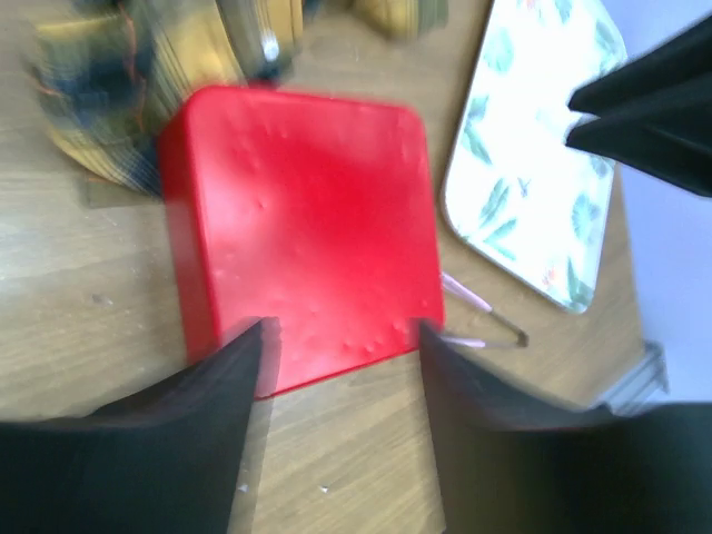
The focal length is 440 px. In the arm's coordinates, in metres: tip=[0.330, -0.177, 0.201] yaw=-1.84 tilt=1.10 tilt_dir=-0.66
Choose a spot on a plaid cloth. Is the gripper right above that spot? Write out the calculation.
Plaid cloth: pixel (115, 66)
Spot straight below the gripper: (226, 322)
Gap right in the image ~ -0.062 m
Gap up in the image ~ 0.122 m
Image right, in the arm's axes = (cos(yaw), sin(yaw)) = (cos(-1.84), sin(-1.84)) = (-0.266, -0.964)
Image up, in the arm's axes = (-sin(yaw), cos(yaw)) = (0.964, -0.266)
Move = gap right * image right + gap up * image up = -0.062 * (-0.266, -0.964) + 0.122 * (0.964, -0.266) = (0.134, 0.027) m
New position = tip + move = (0.330, -0.177) + (0.134, 0.027) = (0.464, -0.150) m
Distance to move = sqrt(0.134**2 + 0.027**2) = 0.137 m
Lined up (within 0.02 m)? 0.137 >= 0.02, so no
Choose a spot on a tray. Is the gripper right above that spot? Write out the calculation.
Tray: pixel (525, 197)
Spot straight below the gripper: (226, 322)
Gap right in the image ~ 0.379 m
Gap up in the image ~ 0.141 m
Image right, in the arm's axes = (cos(yaw), sin(yaw)) = (cos(-1.84), sin(-1.84)) = (-0.266, -0.964)
Image up, in the arm's axes = (-sin(yaw), cos(yaw)) = (0.964, -0.266)
Move = gap right * image right + gap up * image up = 0.379 * (-0.266, -0.964) + 0.141 * (0.964, -0.266) = (0.035, -0.403) m
New position = tip + move = (0.330, -0.177) + (0.035, -0.403) = (0.365, -0.580) m
Distance to move = sqrt(0.035**2 + (-0.403)**2) = 0.405 m
Lined up (within 0.02 m)? 0.405 >= 0.02, so no
